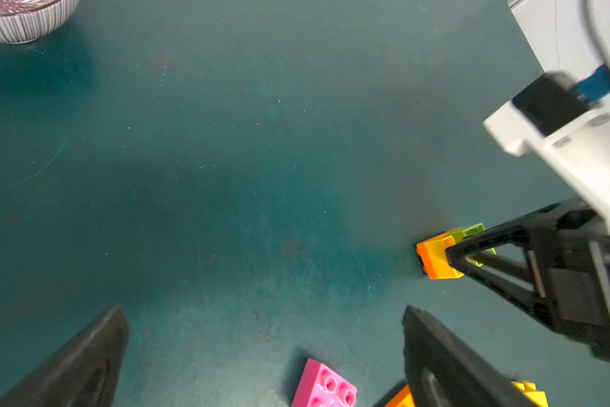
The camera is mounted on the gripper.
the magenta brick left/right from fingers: 3.6 centimetres right.
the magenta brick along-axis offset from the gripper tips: 3.6 centimetres.
